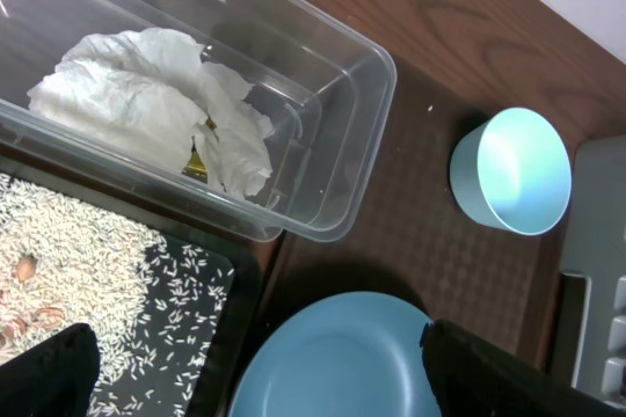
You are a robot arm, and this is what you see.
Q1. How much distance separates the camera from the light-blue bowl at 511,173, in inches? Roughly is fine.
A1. 15 inches

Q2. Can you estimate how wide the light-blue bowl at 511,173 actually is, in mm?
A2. 115 millimetres

